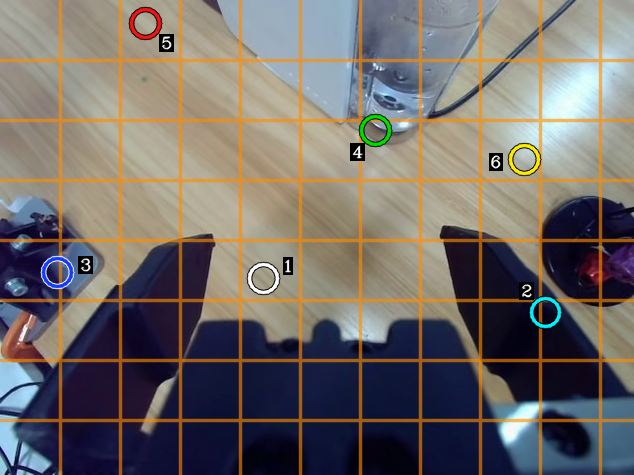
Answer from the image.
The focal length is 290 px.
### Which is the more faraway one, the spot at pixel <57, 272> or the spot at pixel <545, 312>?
the spot at pixel <57, 272>

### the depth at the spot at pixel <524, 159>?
0.309 m

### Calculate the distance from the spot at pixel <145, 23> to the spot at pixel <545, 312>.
0.475 m

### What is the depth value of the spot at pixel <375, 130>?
0.298 m

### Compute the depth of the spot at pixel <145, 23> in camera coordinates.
0.341 m

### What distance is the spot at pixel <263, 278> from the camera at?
0.294 m

